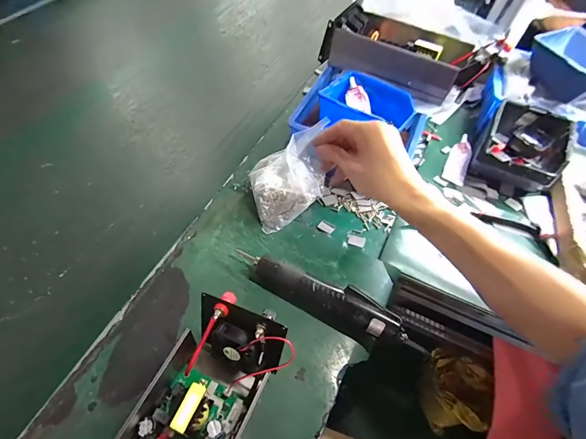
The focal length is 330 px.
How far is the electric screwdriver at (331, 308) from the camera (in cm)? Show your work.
Edges: (262, 256), (424, 353)
Physical size parallel to the image plane ~ 25.1 cm
Size in pixels = sqrt((424 - 262)**2 + (353 - 256)**2) = 189 px
Depth = focal length * physical size / size in pixels = 330 * 25.1 / 189 = 43.8 cm
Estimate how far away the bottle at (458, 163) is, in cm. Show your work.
Edges: (466, 134), (451, 183)
Physical size parallel to the image plane ~ 9.6 cm
Size in pixels = sqrt((466 - 451)**2 + (183 - 134)**2) = 51 px
Depth = focal length * physical size / size in pixels = 330 * 9.6 / 51 = 62.1 cm
